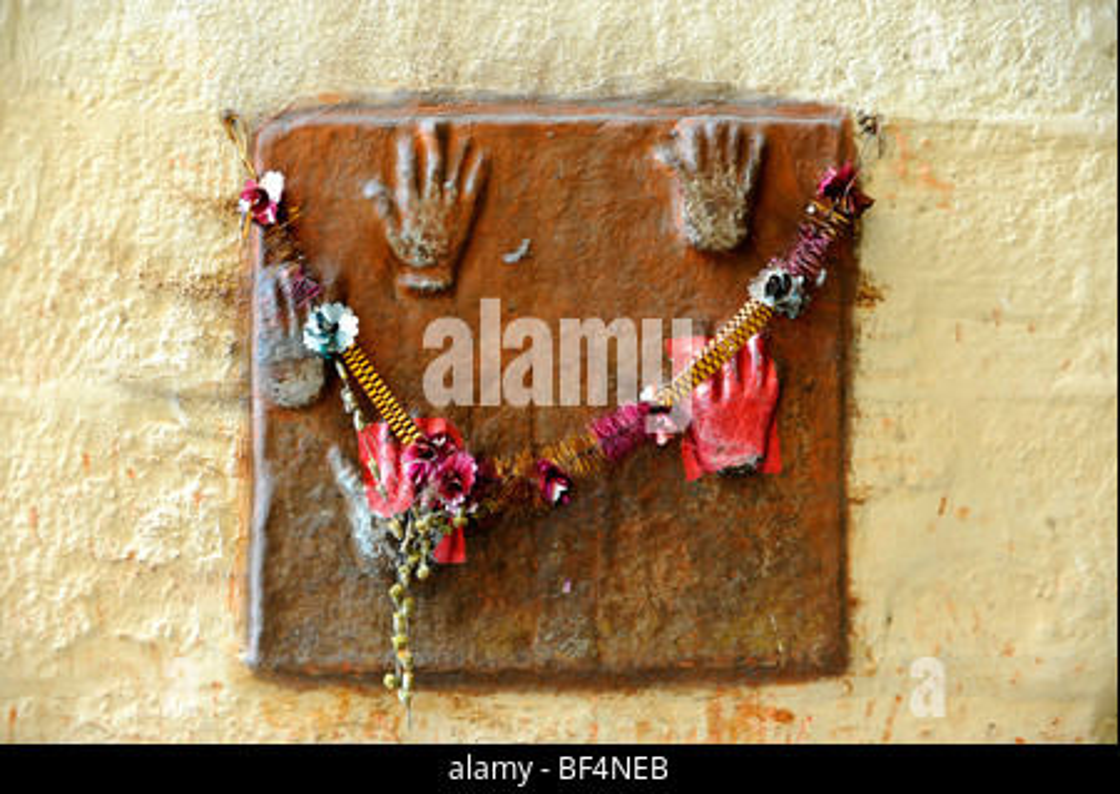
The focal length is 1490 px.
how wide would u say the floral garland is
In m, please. 0.52 m
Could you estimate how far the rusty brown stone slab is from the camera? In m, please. 1.40 m
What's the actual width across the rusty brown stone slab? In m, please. 0.56 m
